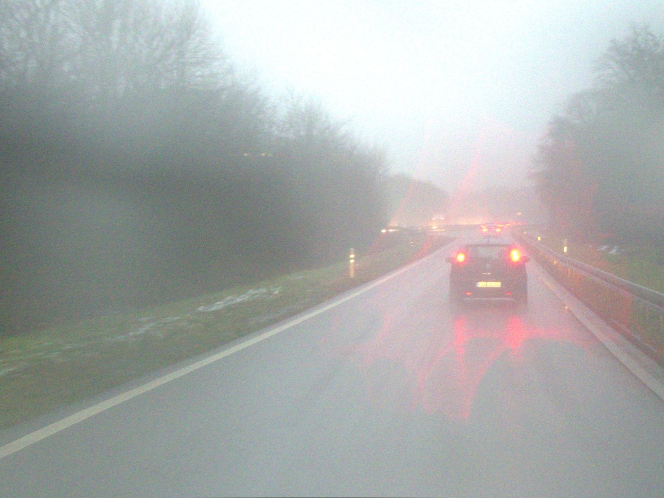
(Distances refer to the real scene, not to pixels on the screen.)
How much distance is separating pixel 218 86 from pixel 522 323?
1904 cm

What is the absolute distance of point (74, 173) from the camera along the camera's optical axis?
32.5 metres

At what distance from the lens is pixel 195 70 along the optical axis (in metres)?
45.2

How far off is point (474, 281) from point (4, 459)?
20479 millimetres

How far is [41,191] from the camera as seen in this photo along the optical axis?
1244 inches

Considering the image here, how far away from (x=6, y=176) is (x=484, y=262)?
10539 mm

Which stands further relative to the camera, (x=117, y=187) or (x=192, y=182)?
(x=192, y=182)

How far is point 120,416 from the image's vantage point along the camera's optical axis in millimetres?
12407

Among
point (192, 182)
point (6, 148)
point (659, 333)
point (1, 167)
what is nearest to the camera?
point (659, 333)

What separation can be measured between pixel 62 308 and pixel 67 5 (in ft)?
26.3

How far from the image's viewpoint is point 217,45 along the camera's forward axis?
4547cm

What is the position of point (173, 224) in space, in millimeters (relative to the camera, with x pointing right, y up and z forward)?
(-4865, 754, 43574)

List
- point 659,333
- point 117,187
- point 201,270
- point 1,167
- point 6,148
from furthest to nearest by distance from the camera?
1. point 201,270
2. point 117,187
3. point 6,148
4. point 1,167
5. point 659,333

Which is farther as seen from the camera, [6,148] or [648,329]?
[6,148]

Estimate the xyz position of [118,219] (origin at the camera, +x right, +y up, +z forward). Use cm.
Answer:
(-571, 78, 3794)

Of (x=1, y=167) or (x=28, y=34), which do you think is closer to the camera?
(x=1, y=167)

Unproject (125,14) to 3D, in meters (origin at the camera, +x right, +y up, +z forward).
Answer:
(-5.12, 5.79, 35.26)

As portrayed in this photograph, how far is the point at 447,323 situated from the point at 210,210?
1768cm

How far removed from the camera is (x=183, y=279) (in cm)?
4457

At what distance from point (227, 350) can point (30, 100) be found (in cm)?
1136

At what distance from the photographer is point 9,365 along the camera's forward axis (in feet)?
58.2

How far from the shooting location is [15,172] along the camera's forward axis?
30.9 metres

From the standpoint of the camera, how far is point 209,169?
4629 centimetres
